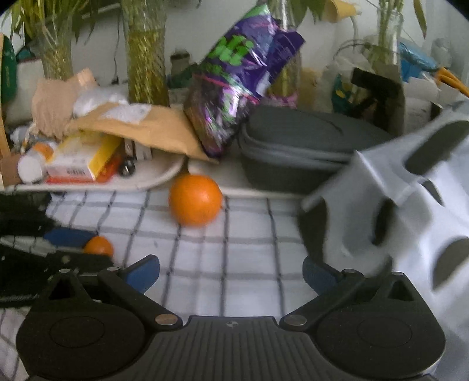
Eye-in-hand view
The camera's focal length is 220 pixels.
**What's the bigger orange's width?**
roughly 5.1 cm

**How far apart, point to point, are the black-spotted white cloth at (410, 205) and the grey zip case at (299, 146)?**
approx 11.3 cm

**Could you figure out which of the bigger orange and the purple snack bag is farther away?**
I'd go with the purple snack bag.

